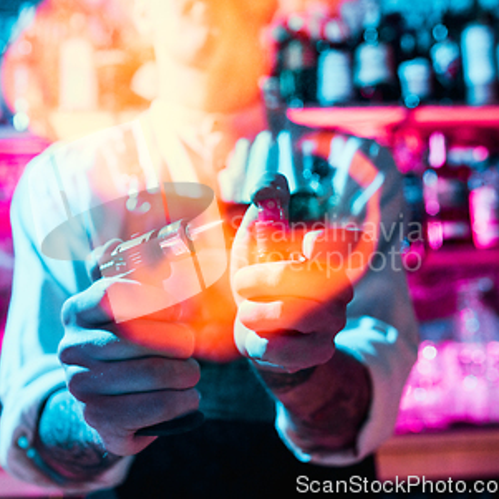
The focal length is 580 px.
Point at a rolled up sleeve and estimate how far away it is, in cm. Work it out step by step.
Pixel: (37, 347)
Endpoints: (30, 168), (43, 486)
Size in pixels = √((43 - 30)² + (486 - 168)²) = 318 px
True size ≈ 29.6 cm
Depth = focal length × true size / size in pixels = 580 × 29.6 / 318 = 54.0 cm
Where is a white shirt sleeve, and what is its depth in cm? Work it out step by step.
Pixel: (375, 325)
Endpoints: (352, 461), (388, 153)
Size in pixels = √((388 - 352)² + (461 - 153)²) = 310 px
True size ≈ 31.1 cm
Depth = focal length × true size / size in pixels = 580 × 31.1 / 310 = 58.2 cm
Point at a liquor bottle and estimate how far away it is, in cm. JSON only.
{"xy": [478, 50], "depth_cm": 138.5}
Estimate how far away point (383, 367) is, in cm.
58.0
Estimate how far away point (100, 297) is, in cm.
35.8
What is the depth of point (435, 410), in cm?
126.1
